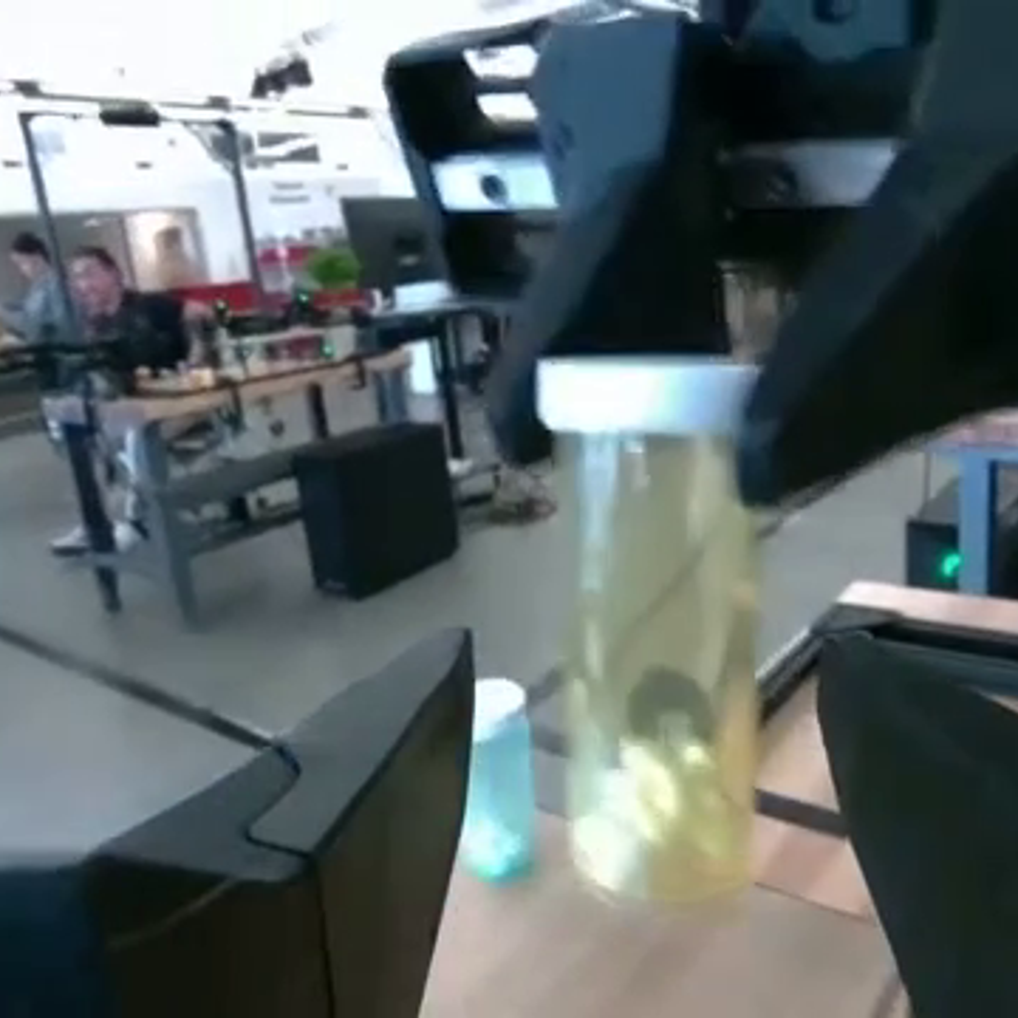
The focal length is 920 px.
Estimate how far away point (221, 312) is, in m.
3.813
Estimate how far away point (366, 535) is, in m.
3.472
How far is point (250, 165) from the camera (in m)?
5.056
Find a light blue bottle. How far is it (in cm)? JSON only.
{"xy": [501, 781], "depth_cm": 29.6}
